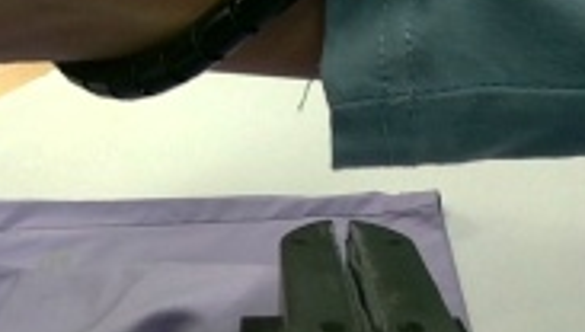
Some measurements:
(1) Quick one: depth of the surface at x=522, y=87?
Solution: That's 0.161 meters.
(2) Which object, the surface at x=353, y=298 or the surface at x=177, y=4, has more distance to the camera?
Solution: The surface at x=177, y=4 is the more distant one.
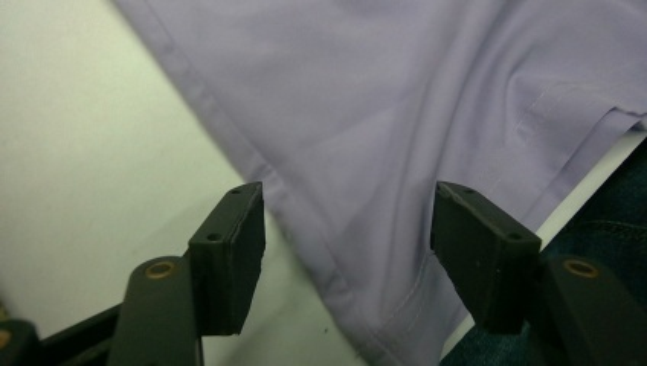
(3) Quick one: depth of the surface at x=337, y=238?
Solution: That's 0.117 meters.
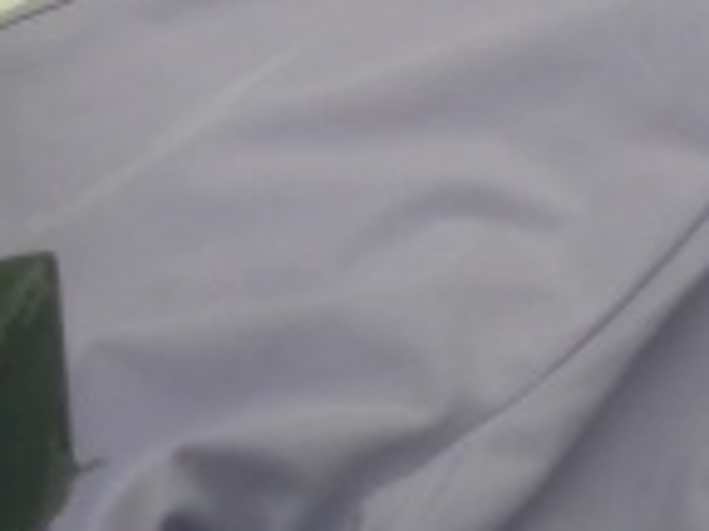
(4) Quick one: depth of the surface at x=489, y=238?
Solution: That's 0.226 meters.
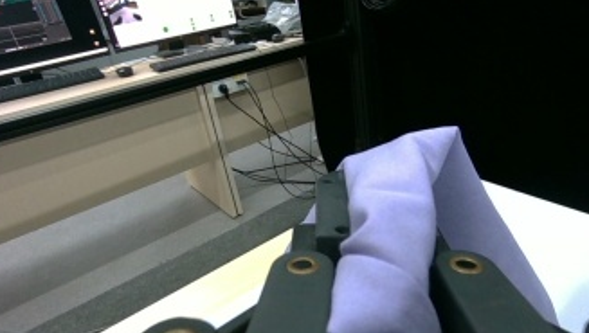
(5) Quick one: depth of the surface at x=305, y=175?
Solution: That's 2.219 meters.
